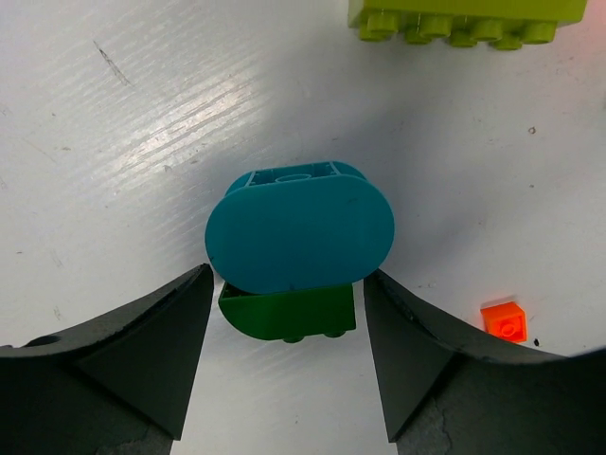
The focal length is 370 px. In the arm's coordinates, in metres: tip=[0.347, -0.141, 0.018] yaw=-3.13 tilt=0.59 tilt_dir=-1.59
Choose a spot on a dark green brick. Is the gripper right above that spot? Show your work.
Dark green brick: pixel (289, 311)
Going straight down, the gripper lands at: (287, 273)
Offset right in the picture ≈ 0.001 m
Offset up in the picture ≈ -0.003 m
Picture right, in the arm's axes = (cos(yaw), sin(yaw)) = (cos(-3.13), sin(-3.13)) = (-1.000, -0.012)
Picture up, in the arm's axes = (-sin(yaw), cos(yaw)) = (0.012, -1.000)
Move = offset right × picture right + offset up × picture up = 0.001 × (-1.000, -0.012) + (-0.003) × (0.012, -1.000) = (-0.001, 0.003) m
Target = tip + move = (0.347, -0.141) + (-0.001, 0.003) = (0.346, -0.138) m
Length of the move = √((-0.001)² + 0.003²) = 0.003 m
Lined up (within 0.02 m)? 0.003 < 0.02, so yes
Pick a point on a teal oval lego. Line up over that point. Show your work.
Teal oval lego: pixel (298, 227)
Going straight down, the gripper lands at: (287, 273)
Offset right in the picture ≈ 0.004 m
Offset up in the picture ≈ 0.027 m
Picture right, in the arm's axes = (cos(yaw), sin(yaw)) = (cos(-3.13), sin(-3.13)) = (-1.000, -0.012)
Picture up, in the arm's axes = (-sin(yaw), cos(yaw)) = (0.012, -1.000)
Move = offset right × picture right + offset up × picture up = 0.004 × (-1.000, -0.012) + 0.027 × (0.012, -1.000) = (-0.004, -0.027) m
Target = tip + move = (0.347, -0.141) + (-0.004, -0.027) = (0.343, -0.168) m
Length of the move = √((-0.004)² + (-0.027)²) = 0.027 m
Lined up before moving (within 0.02 m)? 0.027 ≥ 0.02, so no
